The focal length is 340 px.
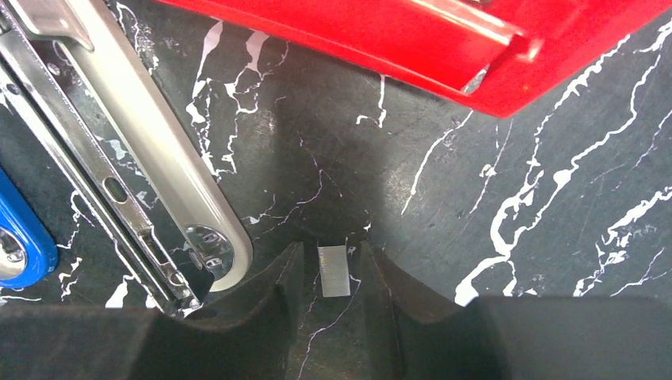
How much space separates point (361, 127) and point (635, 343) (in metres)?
0.11

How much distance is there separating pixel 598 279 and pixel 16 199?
10.19 inches

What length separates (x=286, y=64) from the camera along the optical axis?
0.402 ft

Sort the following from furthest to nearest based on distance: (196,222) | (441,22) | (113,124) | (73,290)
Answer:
(73,290), (196,222), (113,124), (441,22)

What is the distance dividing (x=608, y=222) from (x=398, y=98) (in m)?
0.11

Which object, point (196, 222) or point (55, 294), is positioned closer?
point (196, 222)

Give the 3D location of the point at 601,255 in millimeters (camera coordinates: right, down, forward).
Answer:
(122, 29, 157)

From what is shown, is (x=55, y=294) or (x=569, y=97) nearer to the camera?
(x=569, y=97)

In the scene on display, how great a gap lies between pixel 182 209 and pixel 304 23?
86 mm

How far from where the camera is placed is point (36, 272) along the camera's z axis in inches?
5.77

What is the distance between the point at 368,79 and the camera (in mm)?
125

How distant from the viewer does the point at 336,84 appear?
0.12 m

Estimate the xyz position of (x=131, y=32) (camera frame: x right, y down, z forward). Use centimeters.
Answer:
(-7.1, -5.6, 11.7)

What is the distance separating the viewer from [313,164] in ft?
0.45

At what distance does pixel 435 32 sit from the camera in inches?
3.22

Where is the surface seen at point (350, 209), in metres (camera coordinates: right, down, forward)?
(0.006, 0.007, 0.145)

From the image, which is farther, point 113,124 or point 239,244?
point 239,244

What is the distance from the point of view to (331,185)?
0.462 ft

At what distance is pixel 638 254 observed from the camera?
157mm

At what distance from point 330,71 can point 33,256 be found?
14.5 centimetres

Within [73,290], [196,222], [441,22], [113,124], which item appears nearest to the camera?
[441,22]

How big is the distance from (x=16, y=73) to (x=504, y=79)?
13.4 centimetres

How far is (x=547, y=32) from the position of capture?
0.244ft
